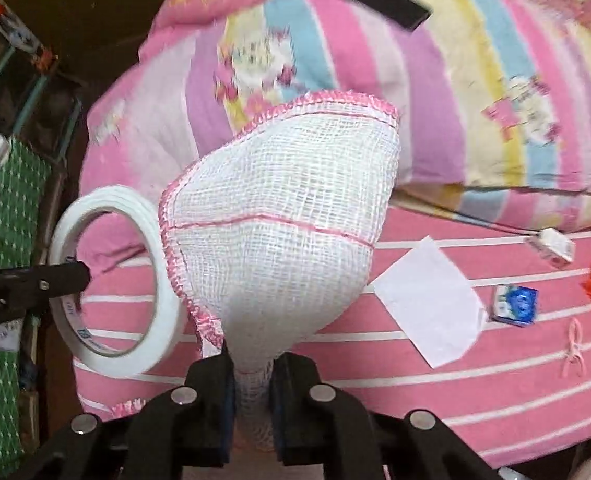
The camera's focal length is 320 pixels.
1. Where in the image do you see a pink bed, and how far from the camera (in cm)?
(433,391), 37.8 cm
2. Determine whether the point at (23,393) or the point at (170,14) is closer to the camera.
the point at (170,14)
